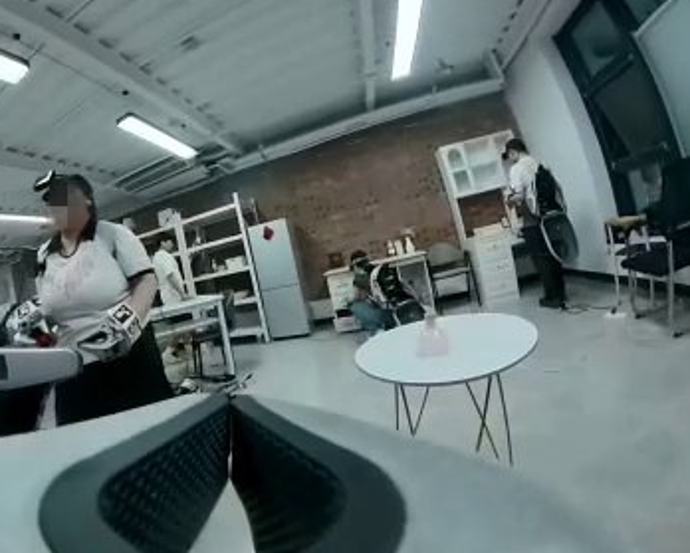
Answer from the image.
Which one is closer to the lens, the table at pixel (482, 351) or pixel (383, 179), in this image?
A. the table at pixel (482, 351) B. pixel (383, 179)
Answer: A. the table at pixel (482, 351)
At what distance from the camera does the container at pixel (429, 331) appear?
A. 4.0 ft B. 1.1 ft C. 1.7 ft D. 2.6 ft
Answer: D. 2.6 ft
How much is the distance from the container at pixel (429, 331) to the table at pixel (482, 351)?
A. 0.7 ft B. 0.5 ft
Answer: B. 0.5 ft
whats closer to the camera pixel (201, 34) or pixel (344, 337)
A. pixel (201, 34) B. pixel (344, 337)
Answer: A. pixel (201, 34)
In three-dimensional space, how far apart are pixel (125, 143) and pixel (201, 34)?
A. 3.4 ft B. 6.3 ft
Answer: B. 6.3 ft
